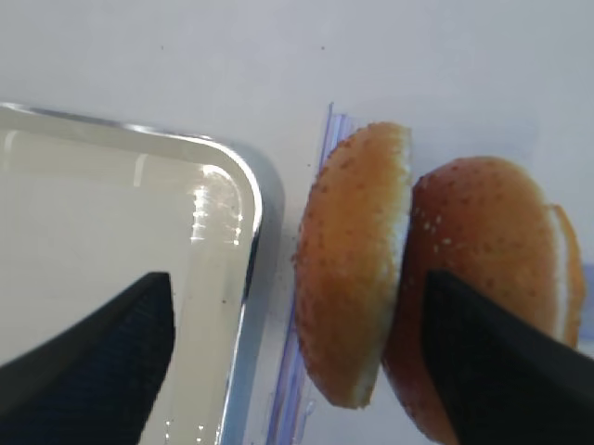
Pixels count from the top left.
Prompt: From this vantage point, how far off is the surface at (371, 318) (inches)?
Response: It's 4.3 in away.

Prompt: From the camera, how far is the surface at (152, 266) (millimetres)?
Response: Around 208 mm.

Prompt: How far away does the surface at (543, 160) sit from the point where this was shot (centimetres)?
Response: It's about 20.3 cm away.

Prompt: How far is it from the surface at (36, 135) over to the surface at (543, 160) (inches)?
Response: Close to 9.0 in.

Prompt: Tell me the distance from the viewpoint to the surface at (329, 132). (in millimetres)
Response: Depth: 205 mm.

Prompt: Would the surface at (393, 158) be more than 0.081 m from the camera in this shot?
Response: Yes

